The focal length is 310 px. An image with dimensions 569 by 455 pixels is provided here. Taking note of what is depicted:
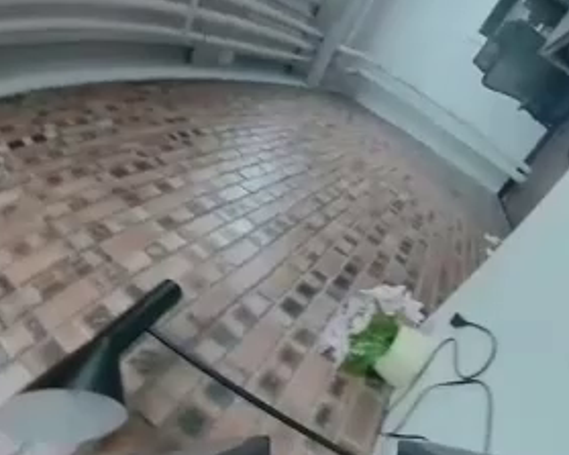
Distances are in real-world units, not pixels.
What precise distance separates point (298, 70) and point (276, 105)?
151.4cm

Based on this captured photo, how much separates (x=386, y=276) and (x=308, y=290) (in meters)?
0.31

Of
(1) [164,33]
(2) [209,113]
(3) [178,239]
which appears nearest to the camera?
(3) [178,239]

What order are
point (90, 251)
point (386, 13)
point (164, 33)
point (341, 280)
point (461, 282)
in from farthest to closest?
1. point (386, 13)
2. point (164, 33)
3. point (461, 282)
4. point (341, 280)
5. point (90, 251)

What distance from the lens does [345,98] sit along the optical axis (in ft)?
10.99

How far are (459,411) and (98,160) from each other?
40.62 inches

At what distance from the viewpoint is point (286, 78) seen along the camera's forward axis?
9.321 feet

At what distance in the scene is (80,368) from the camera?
0.31 meters

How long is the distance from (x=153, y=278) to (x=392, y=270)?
70.8 cm

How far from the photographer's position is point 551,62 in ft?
5.85

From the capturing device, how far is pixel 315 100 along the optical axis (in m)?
2.56

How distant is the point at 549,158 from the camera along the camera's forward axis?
7.545ft

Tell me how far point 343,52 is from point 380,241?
267.4cm

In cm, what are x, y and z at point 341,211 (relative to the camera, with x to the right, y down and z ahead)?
(21.1, -6.4, 113.9)

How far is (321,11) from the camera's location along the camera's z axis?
2.94 metres

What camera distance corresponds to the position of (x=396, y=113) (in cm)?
336.5

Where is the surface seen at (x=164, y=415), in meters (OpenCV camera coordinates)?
(-0.193, 0.274, 0.404)

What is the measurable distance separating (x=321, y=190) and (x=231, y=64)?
5.939 ft

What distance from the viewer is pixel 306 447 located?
1.390ft

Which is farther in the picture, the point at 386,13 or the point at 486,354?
the point at 386,13

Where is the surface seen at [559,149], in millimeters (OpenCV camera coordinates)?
(2464, -837, 2167)

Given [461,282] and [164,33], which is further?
[164,33]

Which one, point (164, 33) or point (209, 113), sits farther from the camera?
point (164, 33)
